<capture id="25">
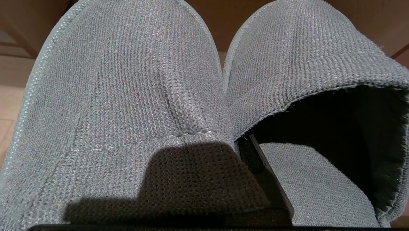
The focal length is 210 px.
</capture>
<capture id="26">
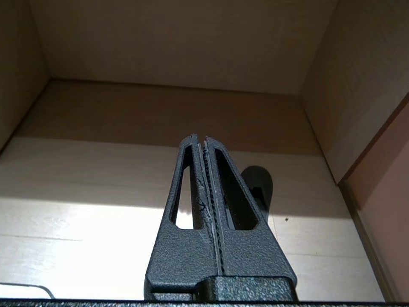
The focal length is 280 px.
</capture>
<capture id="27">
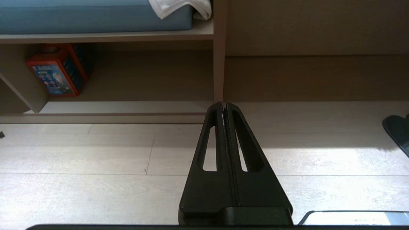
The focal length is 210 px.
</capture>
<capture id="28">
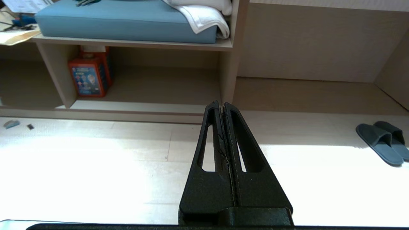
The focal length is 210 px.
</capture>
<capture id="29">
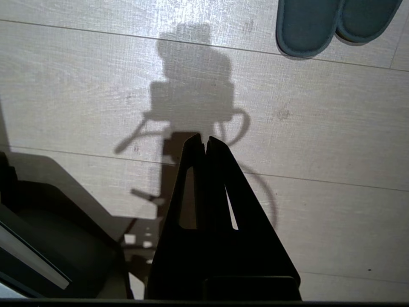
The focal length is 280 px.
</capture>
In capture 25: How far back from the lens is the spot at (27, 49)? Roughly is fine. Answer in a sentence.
The picture puts the spot at (27, 49) at a depth of 73 centimeters.
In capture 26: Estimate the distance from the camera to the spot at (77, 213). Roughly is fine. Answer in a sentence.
The estimated depth of the spot at (77, 213) from the camera is 79 centimeters.
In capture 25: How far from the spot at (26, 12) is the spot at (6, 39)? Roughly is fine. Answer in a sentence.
The actual distance between the spot at (6, 39) and the spot at (26, 12) is close to 12 centimeters.
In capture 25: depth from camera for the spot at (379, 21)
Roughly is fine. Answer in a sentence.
The z-distance from the camera to the spot at (379, 21) is 67 centimeters.
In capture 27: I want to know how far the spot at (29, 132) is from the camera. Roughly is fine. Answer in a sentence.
The spot at (29, 132) appears at a camera distance of 94 centimeters.
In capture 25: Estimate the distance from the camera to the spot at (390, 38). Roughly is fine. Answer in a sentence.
The camera is separated from the spot at (390, 38) by 62 centimeters.
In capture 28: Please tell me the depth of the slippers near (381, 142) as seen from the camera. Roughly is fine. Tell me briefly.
The scene depth at the slippers near (381, 142) is 105 centimeters.
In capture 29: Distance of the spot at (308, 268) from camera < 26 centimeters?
no
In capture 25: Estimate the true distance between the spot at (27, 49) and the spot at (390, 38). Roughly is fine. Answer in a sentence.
A straight line from the spot at (27, 49) to the spot at (390, 38) would be 120 centimeters long.
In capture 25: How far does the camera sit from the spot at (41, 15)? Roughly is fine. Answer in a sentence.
The distance between the lens and the spot at (41, 15) is 74 centimeters.
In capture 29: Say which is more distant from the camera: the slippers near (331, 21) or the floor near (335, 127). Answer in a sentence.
As for the slippers near (331, 21) and the floor near (335, 127), the farther away is the floor.
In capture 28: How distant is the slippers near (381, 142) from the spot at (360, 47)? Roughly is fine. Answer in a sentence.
The straight-line distance between the spot at (360, 47) and the slippers near (381, 142) is 69 centimeters.
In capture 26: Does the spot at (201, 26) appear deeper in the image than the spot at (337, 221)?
yes
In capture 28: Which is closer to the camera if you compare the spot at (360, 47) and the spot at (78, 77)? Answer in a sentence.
Looking at the spot at (360, 47) and the spot at (78, 77), what sits nearer the lens is the spot at (78, 77).
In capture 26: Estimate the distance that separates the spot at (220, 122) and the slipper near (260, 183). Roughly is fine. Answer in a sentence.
The 3D distance between the spot at (220, 122) and the slipper near (260, 183) comes to 36 centimeters.
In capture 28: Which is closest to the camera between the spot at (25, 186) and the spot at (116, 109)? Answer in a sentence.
Between the spot at (25, 186) and the spot at (116, 109), the lens is nearest to the spot at (25, 186).
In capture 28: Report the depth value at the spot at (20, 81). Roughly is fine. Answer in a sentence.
Relative to the camera, the spot at (20, 81) sits at a depth of 118 centimeters.
